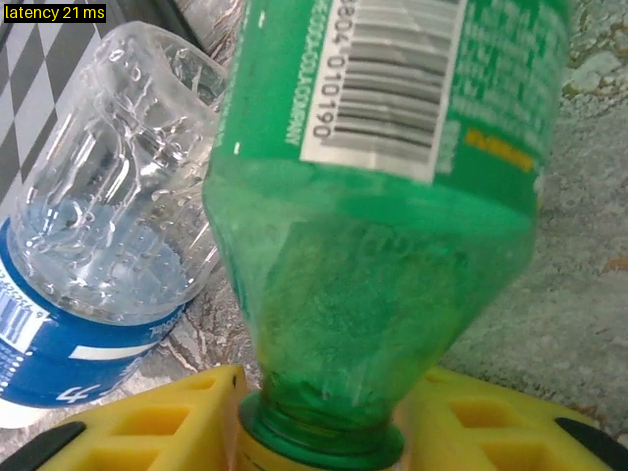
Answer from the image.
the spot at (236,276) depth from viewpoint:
69mm.
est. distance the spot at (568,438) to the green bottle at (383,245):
41mm.
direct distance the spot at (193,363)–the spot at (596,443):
128mm.
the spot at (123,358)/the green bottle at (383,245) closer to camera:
The green bottle at (383,245).
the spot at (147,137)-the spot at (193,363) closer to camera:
The spot at (147,137).
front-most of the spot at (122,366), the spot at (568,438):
The spot at (568,438).
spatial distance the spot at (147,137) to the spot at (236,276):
49mm.
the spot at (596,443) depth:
56mm.
